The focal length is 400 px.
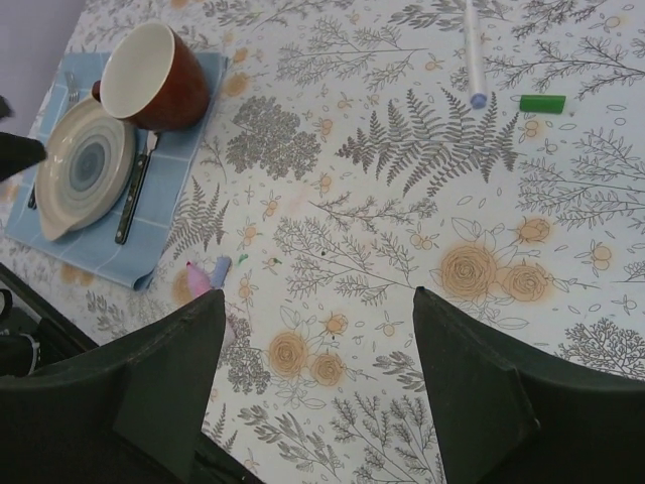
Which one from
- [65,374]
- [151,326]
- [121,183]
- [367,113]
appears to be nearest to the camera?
[65,374]

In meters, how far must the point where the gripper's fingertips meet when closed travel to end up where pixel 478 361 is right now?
0.072

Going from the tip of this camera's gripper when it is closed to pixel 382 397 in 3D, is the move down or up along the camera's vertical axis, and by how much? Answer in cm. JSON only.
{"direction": "down", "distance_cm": 10.1}

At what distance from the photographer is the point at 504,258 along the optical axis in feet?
0.967

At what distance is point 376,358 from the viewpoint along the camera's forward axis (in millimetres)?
322

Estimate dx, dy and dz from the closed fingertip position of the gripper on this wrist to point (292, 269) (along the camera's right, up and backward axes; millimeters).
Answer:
(-27, -3, -225)

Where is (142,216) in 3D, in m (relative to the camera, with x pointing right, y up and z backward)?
(-0.220, 0.037, -0.481)

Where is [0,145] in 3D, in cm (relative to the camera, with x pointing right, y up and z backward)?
(-20.8, 6.5, -25.3)

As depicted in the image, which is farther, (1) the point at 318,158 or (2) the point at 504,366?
(1) the point at 318,158

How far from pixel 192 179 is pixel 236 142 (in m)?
0.069

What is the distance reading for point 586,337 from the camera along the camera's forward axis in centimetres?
26.2

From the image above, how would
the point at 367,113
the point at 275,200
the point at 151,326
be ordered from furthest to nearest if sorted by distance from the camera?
the point at 275,200, the point at 367,113, the point at 151,326

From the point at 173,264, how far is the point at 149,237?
0.055 meters

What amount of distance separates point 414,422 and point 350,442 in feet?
0.185

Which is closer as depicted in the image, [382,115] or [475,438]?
[475,438]

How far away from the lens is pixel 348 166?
1.215 feet

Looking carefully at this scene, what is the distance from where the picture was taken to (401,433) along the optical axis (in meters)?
0.302

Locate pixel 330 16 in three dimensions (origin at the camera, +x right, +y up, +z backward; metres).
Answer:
(0.008, 0.244, -0.417)

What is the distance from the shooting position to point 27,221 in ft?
1.927

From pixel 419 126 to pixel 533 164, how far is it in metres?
0.099

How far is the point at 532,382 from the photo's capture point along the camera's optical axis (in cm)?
6.4

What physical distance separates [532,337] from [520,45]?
23.3 centimetres

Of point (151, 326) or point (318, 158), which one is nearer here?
point (151, 326)

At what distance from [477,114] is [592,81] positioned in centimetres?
8.2

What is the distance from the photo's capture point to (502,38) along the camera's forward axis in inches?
12.97

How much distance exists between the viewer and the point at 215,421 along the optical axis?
1.240 ft

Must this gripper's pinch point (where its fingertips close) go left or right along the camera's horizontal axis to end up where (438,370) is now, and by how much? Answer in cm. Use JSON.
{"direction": "right", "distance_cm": 3.5}
